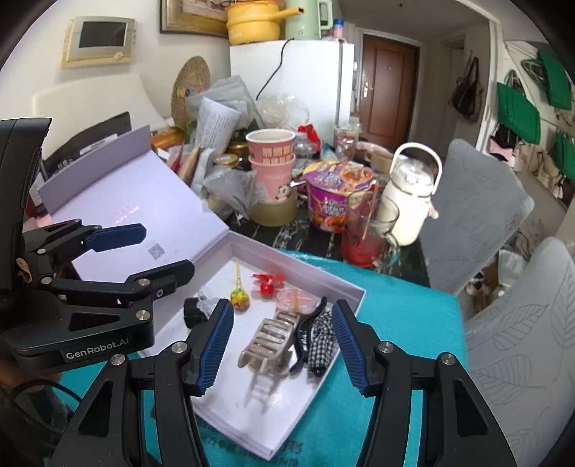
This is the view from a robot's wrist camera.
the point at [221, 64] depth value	72 centimeters
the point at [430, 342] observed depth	24 centimeters
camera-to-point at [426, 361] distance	6 centimeters
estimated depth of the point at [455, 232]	50 centimeters
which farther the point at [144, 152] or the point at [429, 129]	The point at [429, 129]
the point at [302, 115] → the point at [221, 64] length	56 centimeters
